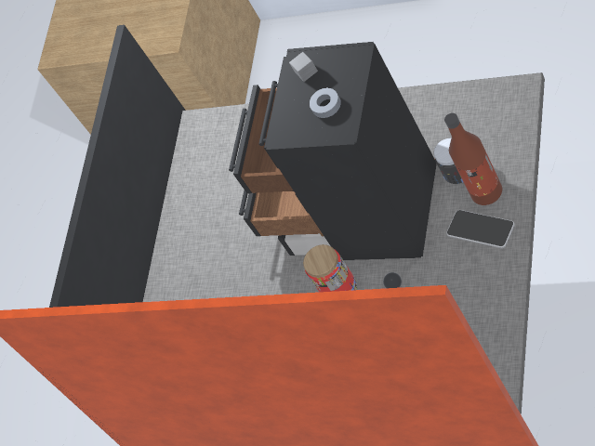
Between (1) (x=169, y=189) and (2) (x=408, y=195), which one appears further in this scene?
(1) (x=169, y=189)

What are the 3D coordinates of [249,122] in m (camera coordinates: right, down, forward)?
(-0.108, -0.227, 3.543)

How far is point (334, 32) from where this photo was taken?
5.384 m

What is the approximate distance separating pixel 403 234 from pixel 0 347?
6.786 feet

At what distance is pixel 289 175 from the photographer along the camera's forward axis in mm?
3419

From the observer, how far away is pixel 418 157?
3642 mm

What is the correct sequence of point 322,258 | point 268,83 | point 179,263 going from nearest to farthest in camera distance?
point 322,258 < point 179,263 < point 268,83

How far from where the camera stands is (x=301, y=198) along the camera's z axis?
3497mm

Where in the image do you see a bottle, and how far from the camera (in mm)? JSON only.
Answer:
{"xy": [472, 163], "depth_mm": 3516}

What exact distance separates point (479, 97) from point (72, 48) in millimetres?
1725

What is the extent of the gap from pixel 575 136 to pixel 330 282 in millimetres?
1519

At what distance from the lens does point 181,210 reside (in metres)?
3.972

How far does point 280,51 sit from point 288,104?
2.068 m

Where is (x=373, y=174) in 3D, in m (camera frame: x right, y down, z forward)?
(0.162, -0.104, 3.365)

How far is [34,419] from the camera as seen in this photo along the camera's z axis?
4.983 meters

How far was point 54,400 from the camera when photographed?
4996 millimetres

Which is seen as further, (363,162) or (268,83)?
(268,83)

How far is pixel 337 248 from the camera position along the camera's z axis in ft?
12.044
